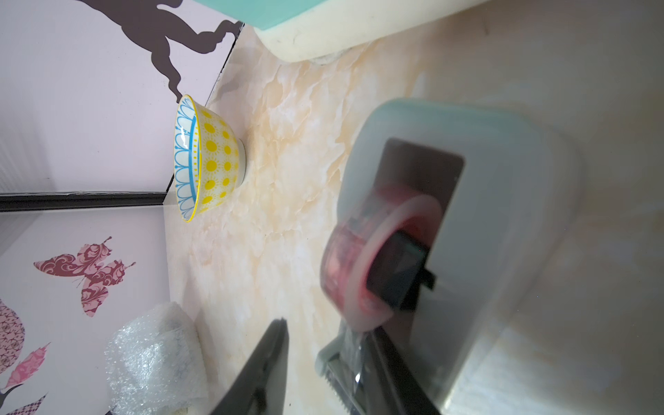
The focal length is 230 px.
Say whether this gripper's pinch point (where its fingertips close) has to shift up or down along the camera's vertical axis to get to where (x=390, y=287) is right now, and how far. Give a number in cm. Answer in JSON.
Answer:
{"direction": "up", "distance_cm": 2.7}

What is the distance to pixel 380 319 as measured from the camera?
7.8cm

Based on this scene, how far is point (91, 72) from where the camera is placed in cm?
33.1

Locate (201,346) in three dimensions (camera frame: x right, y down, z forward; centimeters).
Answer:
(-21.8, 24.1, 41.3)

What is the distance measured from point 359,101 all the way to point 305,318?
153mm

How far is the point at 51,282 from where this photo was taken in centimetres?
57.3

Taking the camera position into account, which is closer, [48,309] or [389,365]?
[389,365]

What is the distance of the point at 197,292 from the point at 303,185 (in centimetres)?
37.8

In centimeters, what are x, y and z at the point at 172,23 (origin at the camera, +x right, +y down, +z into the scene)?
(-19.1, -20.8, 29.2)

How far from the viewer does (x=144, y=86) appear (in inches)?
14.51

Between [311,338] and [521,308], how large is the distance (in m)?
0.139

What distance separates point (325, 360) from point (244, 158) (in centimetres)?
20.9

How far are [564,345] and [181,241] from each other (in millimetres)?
607

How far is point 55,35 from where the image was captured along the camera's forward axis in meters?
0.279

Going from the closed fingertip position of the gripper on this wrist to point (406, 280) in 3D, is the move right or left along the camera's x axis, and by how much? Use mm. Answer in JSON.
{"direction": "right", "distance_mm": 23}

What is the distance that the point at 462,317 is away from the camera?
6.0 cm

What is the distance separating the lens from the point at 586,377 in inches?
2.89

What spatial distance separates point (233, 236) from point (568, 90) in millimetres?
302

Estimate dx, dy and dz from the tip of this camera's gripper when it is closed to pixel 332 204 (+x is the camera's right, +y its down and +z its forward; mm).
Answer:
(5, -49, 64)

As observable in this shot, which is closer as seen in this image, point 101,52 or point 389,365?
point 389,365

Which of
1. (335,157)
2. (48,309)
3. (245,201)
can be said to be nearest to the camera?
(335,157)

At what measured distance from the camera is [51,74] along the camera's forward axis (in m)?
0.322

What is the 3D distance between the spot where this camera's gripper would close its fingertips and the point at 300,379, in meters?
0.131

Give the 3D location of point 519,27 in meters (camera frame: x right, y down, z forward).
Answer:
(0.070, -0.057, 0.083)

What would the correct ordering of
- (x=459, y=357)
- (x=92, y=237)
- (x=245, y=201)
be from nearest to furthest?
1. (x=459, y=357)
2. (x=245, y=201)
3. (x=92, y=237)

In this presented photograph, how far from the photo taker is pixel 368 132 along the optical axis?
0.076m

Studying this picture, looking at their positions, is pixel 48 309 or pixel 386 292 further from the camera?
pixel 48 309
